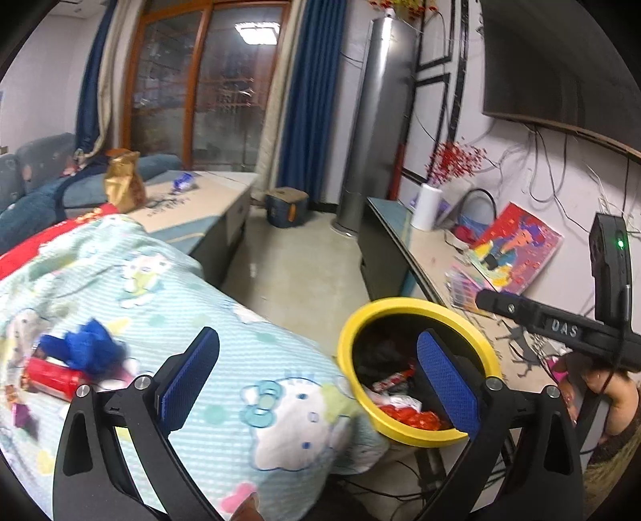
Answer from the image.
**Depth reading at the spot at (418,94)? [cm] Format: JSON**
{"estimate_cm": 143}

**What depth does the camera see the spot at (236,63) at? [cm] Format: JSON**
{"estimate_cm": 165}

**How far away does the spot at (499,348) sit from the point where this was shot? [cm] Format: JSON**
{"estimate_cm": 43}

